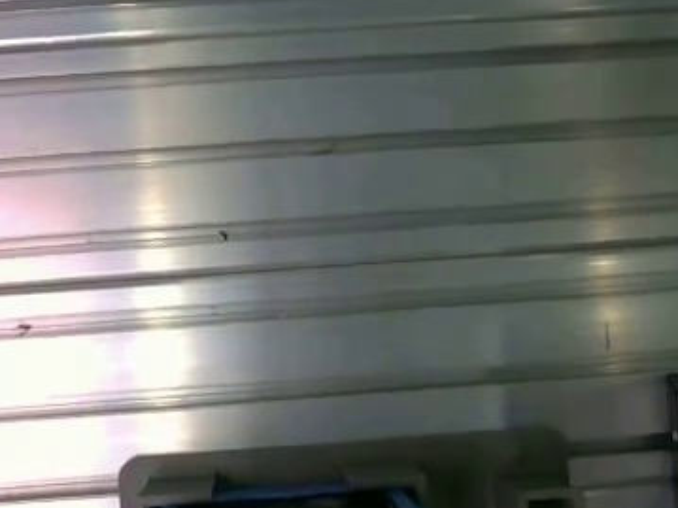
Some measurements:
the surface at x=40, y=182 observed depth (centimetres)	36
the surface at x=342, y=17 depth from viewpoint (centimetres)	38
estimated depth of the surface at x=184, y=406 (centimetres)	36
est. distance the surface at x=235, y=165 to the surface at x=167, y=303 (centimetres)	8
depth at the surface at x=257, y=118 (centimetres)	37
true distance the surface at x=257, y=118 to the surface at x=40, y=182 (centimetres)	11
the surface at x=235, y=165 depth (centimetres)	37
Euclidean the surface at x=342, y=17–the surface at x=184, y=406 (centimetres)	21
